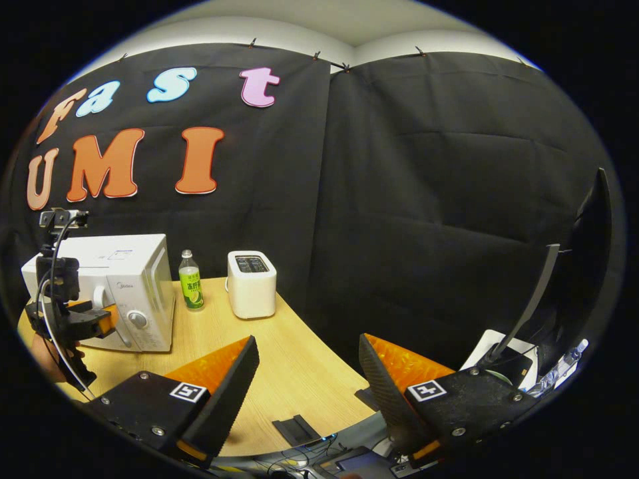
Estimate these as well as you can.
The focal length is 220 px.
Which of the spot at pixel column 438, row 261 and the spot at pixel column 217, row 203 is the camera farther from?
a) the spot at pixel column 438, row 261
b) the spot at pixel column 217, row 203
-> b
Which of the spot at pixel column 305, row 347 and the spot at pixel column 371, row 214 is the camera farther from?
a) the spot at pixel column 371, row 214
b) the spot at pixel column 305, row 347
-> a
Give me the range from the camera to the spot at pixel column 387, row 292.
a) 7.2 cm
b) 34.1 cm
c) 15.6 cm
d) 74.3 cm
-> d
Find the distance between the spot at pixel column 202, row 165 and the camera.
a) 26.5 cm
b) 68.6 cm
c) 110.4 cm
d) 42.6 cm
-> b
